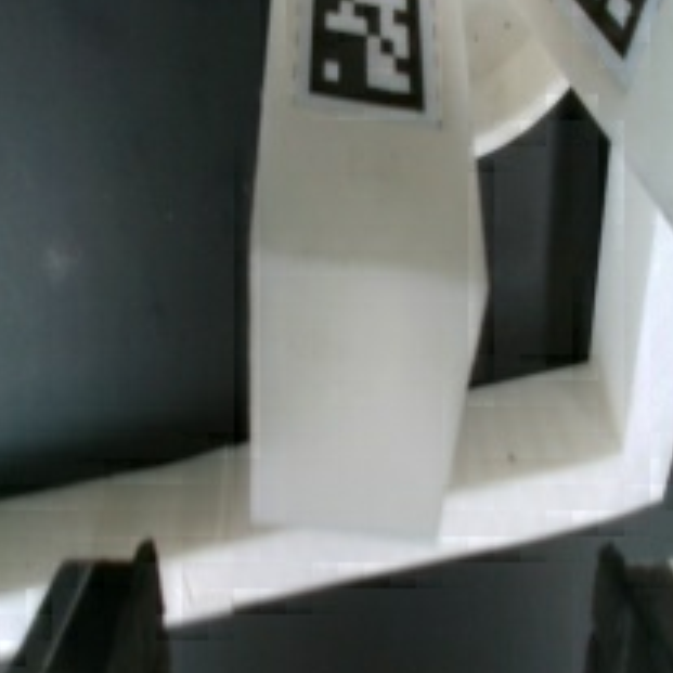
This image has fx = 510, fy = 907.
Is the camera closer to the surface at (251,99) than to the surface at (50,388)? Yes.
Could you estimate how far the surface at (593,424) is from the camera? 7.8 inches.
ok so the surface at (284,635) and the surface at (547,177), which one is further away from the camera in this shot The surface at (284,635).
Can you tell how far the surface at (352,551) is from the camera? 8.0 inches.
Could you estimate how far the surface at (583,463) is from the camera? 7.5 inches.
